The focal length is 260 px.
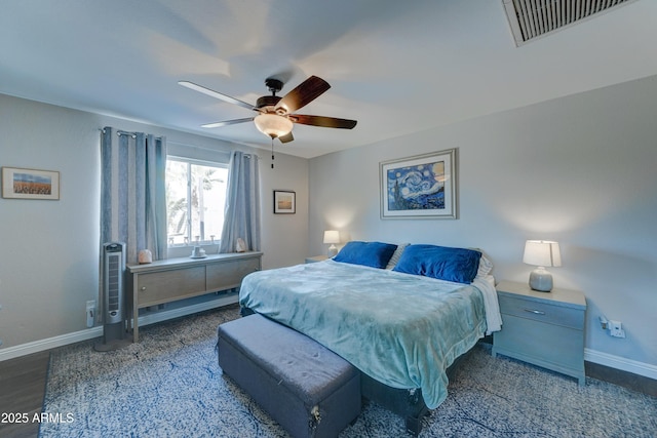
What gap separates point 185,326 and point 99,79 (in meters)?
2.72

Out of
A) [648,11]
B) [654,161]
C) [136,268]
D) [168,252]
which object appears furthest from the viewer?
[168,252]

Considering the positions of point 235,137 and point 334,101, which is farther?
point 235,137

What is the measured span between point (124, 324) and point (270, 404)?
224 cm

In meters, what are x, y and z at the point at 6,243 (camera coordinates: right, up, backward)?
(-3.08, -0.24, -2.46)

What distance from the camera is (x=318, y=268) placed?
328 cm

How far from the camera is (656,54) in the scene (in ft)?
6.04

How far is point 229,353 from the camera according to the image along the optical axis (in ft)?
6.81

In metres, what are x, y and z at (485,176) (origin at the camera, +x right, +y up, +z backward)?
(1.82, 0.49, -2.99)

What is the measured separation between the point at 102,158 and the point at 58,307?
165 cm

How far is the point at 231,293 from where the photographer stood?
4.04 m

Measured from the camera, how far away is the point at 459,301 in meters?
2.09

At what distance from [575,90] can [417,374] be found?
287 cm

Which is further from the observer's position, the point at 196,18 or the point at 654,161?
the point at 654,161

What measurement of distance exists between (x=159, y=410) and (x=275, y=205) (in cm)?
319

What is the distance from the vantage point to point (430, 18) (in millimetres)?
1503

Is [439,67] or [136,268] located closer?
[439,67]

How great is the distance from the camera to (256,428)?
1.65 metres

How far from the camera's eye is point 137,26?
156 cm

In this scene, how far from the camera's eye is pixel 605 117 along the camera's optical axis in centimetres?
231

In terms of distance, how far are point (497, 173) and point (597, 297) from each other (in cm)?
146

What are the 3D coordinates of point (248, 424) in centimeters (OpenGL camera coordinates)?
(-52, -134, -169)

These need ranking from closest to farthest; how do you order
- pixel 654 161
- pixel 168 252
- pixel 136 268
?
pixel 654 161 → pixel 136 268 → pixel 168 252
